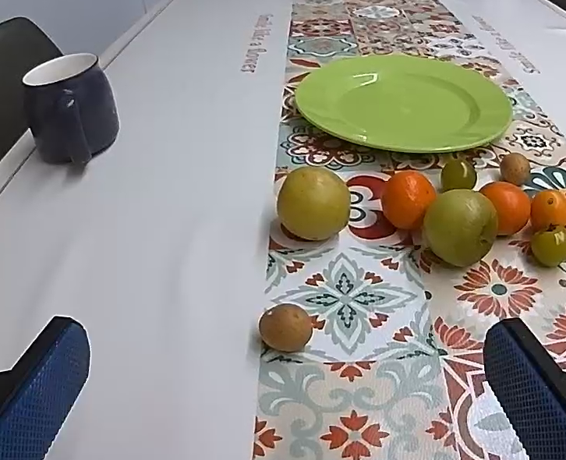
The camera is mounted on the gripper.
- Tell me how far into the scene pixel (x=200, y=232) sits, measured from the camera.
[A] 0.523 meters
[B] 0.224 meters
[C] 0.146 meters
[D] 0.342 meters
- D
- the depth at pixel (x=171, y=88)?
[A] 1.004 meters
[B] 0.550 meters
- B
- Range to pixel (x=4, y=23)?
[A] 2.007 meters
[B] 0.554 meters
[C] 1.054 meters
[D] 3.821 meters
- B
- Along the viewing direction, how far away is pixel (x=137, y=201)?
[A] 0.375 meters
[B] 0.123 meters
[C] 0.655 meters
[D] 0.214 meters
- A
